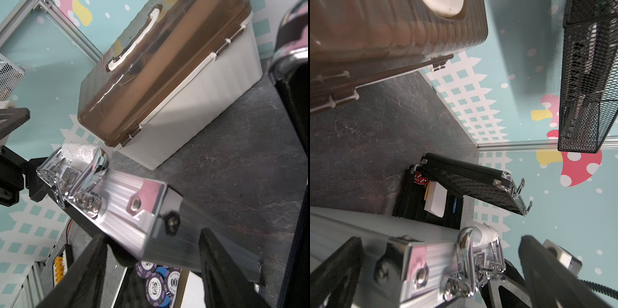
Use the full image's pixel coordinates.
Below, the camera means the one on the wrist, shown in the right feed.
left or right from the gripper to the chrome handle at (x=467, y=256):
Right
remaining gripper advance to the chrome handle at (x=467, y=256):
1.3 centimetres
